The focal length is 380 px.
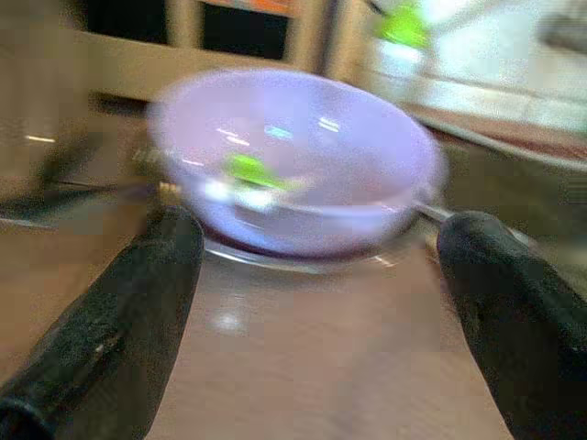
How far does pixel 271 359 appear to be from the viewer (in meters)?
0.155

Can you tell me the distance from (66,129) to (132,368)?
0.651 feet

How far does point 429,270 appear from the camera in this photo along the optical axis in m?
0.216

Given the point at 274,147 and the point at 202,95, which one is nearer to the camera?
the point at 202,95

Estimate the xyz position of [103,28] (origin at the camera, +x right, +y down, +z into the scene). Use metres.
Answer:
(-0.134, -0.135, 0.255)

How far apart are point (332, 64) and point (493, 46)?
0.268 meters

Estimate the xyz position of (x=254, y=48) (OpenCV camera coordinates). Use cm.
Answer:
(-3.0, -12.6, 26.7)

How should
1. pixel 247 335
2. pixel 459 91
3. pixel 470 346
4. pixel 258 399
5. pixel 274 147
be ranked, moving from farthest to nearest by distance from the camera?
1. pixel 459 91
2. pixel 274 147
3. pixel 247 335
4. pixel 258 399
5. pixel 470 346

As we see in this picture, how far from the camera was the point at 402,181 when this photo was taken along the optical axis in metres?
0.200

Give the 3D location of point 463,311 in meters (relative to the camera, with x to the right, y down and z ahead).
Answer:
(0.039, 0.021, 0.085)

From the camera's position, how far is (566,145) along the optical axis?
449 mm

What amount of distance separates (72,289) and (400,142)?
18.6 centimetres

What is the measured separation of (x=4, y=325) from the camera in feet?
0.479

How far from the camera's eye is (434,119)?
1.332ft

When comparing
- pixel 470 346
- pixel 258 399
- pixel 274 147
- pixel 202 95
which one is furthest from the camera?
pixel 274 147

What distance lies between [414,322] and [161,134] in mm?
148

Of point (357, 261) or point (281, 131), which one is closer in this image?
point (357, 261)

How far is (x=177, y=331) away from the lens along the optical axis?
80mm

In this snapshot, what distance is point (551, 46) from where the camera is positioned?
0.435 metres

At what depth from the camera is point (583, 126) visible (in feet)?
1.593

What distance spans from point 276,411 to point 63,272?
11.6cm

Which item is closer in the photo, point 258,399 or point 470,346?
point 470,346
